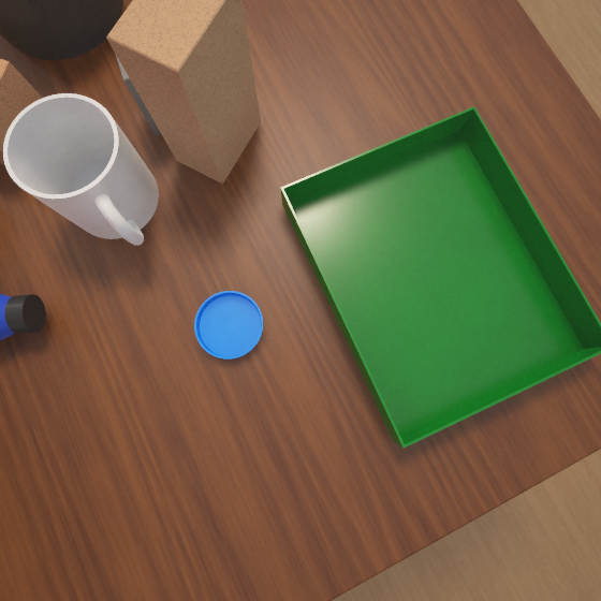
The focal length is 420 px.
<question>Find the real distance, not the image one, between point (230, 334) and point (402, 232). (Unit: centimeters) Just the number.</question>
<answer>17.1</answer>
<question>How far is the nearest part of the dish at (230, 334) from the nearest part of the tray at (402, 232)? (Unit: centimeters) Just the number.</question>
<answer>5.5</answer>
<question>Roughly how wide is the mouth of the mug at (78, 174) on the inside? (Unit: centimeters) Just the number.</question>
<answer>7.3</answer>
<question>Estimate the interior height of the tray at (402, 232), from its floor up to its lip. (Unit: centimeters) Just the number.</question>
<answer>3.1</answer>
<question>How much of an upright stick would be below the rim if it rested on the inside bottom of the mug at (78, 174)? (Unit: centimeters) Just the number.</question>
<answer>7.8</answer>
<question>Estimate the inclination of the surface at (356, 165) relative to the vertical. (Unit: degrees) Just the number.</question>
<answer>0</answer>
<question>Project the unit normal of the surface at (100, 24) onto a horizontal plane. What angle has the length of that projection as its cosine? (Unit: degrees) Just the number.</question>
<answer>6</answer>
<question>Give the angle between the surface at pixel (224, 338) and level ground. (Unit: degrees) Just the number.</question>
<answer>0</answer>
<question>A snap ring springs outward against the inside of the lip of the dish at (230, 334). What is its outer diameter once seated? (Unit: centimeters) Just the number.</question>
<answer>5.3</answer>
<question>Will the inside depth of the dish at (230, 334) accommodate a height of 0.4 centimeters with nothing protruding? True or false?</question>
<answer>true</answer>
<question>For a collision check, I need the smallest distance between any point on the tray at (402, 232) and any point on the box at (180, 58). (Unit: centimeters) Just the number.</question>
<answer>5.5</answer>
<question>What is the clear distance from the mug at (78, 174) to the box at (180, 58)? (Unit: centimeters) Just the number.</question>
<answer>2.4</answer>
